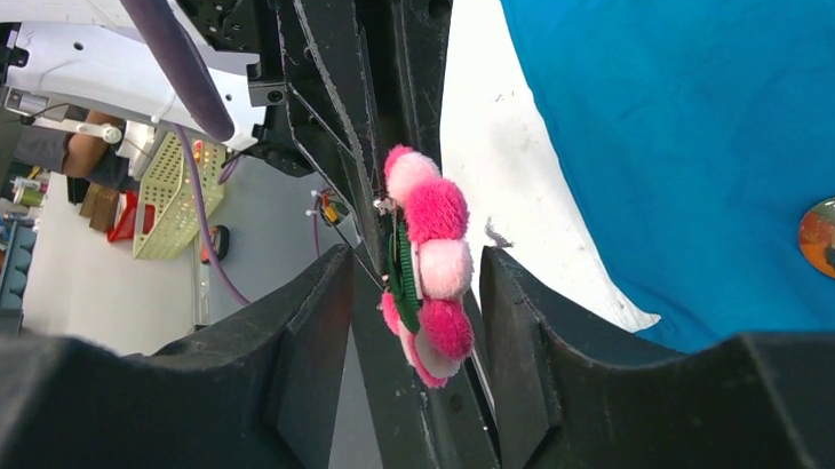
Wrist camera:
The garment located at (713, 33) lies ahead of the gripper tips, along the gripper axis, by 0.207 metres.
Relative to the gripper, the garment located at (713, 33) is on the right.
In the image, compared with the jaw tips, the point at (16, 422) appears lower.
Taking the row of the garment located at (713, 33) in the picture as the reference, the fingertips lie below it.
